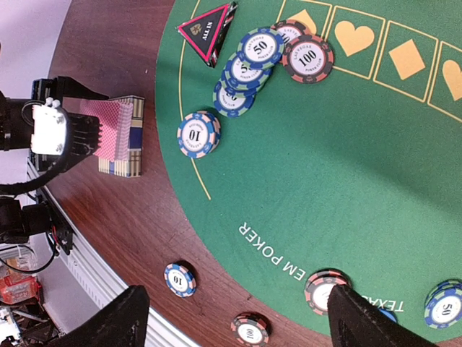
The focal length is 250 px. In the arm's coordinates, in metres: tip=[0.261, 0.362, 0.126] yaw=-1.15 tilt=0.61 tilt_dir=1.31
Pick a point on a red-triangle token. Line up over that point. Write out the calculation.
Red-triangle token: pixel (209, 32)
Where the gripper would land: (303, 233)
Offset right in the picture ≈ -0.075 m
Offset up in the picture ≈ 0.178 m
Picture right, in the arm's axes = (cos(yaw), sin(yaw)) = (cos(-1.15), sin(-1.15)) = (0.408, -0.913)
Picture up, in the arm's axes = (-sin(yaw), cos(yaw)) = (0.913, 0.408)
Move = offset right * picture right + offset up * picture up = -0.075 * (0.408, -0.913) + 0.178 * (0.913, 0.408) = (0.132, 0.141) m
Target = tip + move = (0.261, 0.362) + (0.132, 0.141) = (0.393, 0.503) m
Distance to move = sqrt(0.132^2 + 0.141^2) = 0.193 m
Lined up to begin with (within 0.02 m)? 0.193 >= 0.02, so no
